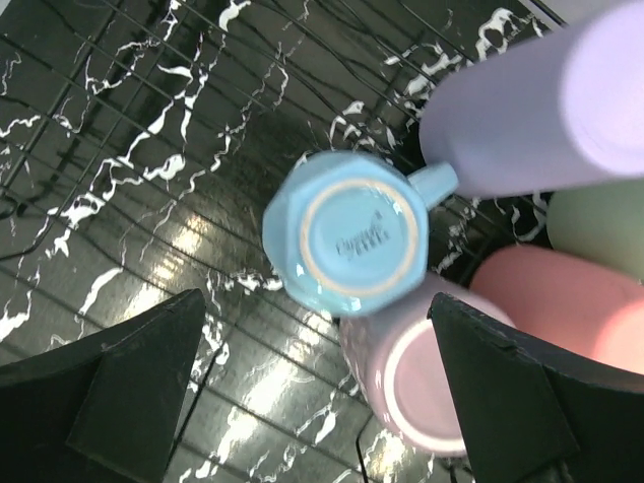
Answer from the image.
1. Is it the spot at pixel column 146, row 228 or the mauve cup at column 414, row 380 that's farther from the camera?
the spot at pixel column 146, row 228
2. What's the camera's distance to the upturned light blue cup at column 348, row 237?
16.3 centimeters
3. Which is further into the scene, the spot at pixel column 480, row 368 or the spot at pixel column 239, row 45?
the spot at pixel column 239, row 45
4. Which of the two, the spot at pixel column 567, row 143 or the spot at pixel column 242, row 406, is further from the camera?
the spot at pixel column 242, row 406
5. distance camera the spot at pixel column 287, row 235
16.1 centimeters
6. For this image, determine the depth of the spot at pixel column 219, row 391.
29.5 centimeters
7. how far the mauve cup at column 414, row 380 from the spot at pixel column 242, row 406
16.4 centimeters
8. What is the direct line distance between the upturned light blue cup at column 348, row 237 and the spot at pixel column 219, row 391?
19.5 centimeters
